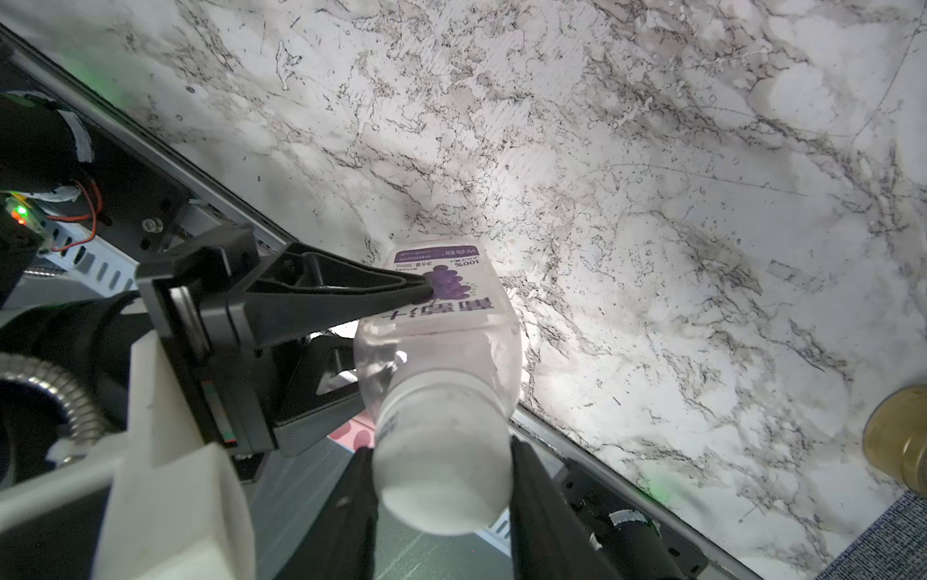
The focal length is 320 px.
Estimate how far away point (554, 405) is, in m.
0.32
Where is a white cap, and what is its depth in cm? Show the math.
Position in the image: (442, 454)
Edge pixels: (374, 452), (510, 452)
Span in the image = 510 - 374 = 136 px
True span ≈ 3.5 cm
Distance from the camera = focal length * true span / span in the image = 320 * 3.5 / 136 = 8.2 cm
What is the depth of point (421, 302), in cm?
14.6
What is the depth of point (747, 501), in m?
0.35
